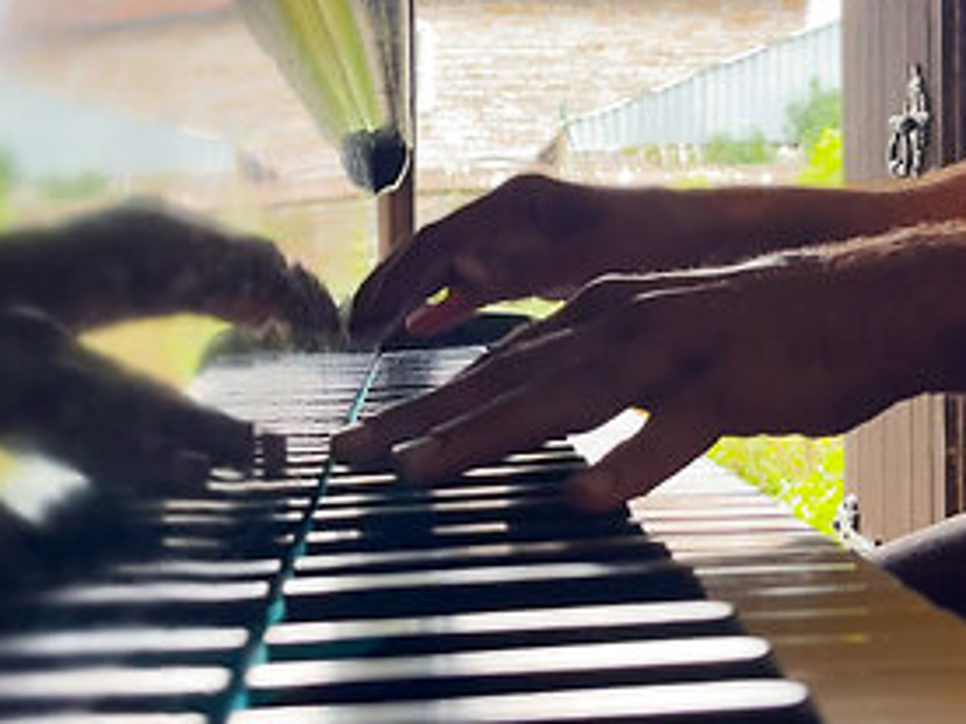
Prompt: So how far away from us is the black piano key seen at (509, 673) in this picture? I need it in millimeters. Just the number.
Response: 337

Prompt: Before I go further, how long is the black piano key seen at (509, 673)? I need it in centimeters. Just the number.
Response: 9.3

